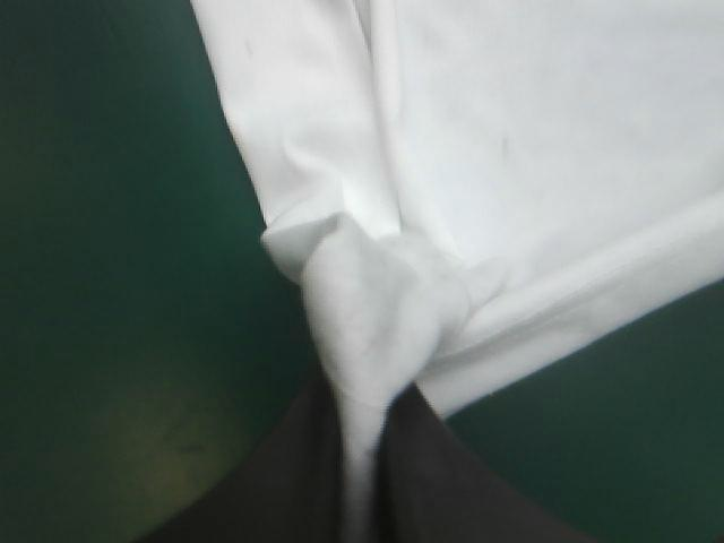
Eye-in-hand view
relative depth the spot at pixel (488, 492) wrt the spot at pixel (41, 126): -151 mm.
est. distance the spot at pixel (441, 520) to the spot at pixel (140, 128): 197 mm.
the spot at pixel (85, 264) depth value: 215 mm.
